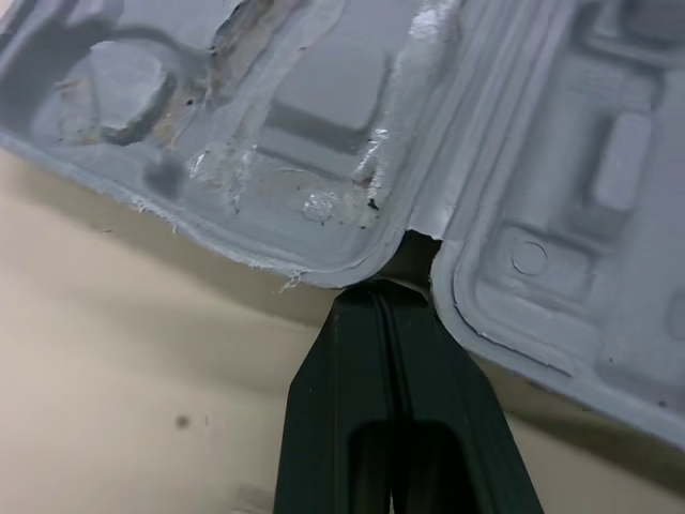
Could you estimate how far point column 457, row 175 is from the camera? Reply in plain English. 91 millimetres, roughly.
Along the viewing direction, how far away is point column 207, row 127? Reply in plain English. 103 millimetres.
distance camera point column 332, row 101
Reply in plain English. Its depth is about 100 millimetres.
